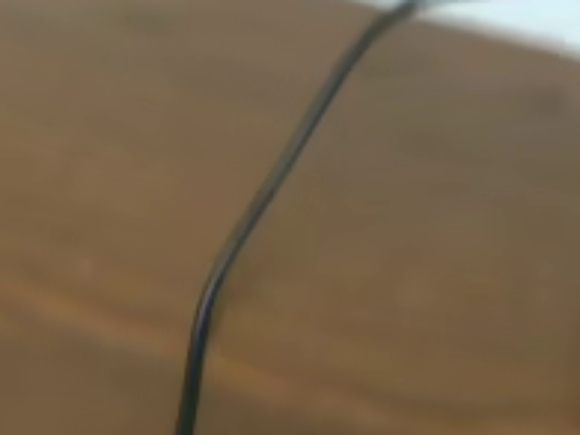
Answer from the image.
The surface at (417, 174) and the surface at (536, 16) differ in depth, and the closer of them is the surface at (417, 174).
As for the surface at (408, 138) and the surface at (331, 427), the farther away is the surface at (408, 138).
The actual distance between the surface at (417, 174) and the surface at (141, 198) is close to 0.130 m.
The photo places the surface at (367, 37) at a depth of 0.547 m.
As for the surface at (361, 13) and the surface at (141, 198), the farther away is the surface at (361, 13).
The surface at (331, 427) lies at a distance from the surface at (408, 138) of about 0.191 m.
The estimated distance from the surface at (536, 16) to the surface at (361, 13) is 0.111 m.
